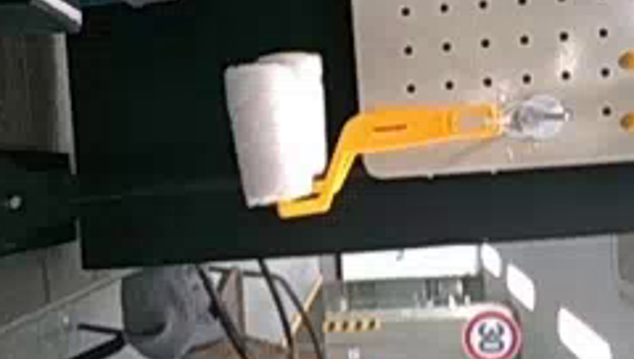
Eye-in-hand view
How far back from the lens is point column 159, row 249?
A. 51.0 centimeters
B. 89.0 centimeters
A
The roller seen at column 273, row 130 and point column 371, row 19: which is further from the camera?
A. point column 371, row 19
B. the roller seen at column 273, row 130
A
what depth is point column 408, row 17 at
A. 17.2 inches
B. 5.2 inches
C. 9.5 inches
A
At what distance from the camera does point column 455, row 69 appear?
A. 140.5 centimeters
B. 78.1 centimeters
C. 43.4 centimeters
C
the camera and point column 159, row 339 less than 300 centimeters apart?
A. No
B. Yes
B
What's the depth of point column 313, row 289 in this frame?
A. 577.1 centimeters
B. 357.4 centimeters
A
